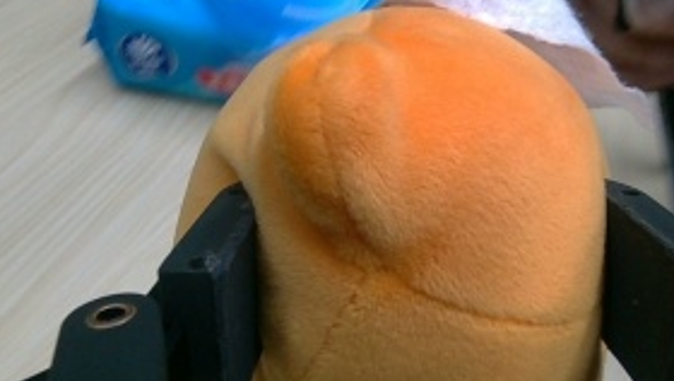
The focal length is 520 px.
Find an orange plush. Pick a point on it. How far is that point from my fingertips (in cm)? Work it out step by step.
Where the fingertips would meet: pixel (424, 211), depth ≈ 11.4 cm
Orange plush: pixel (403, 133), depth ≈ 7.1 cm
Forward = object depth − fingertip depth = 7.1 − 11.4 = -4.3 cm
Right of the fingertips ≈ -0.6 cm
Down from the fingertips ≈ -1.3 cm
Total distance = √(forward² + right² + down²) = √((-4.3)² + (-0.6)² + (-1.3)²) = 4.5 cm
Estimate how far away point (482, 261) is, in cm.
7.1
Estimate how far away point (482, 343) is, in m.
0.07
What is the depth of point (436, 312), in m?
0.07
